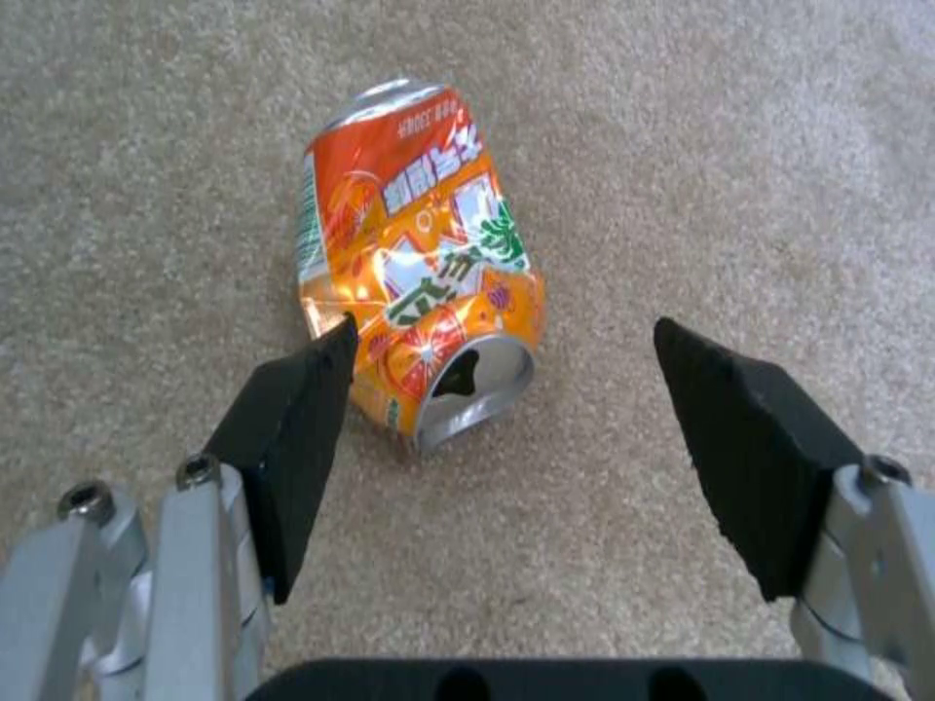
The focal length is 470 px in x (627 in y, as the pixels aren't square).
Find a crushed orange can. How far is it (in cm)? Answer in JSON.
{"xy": [419, 263], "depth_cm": 17.7}
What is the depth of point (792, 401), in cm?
9.0
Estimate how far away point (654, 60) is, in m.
0.283
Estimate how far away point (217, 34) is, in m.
0.224
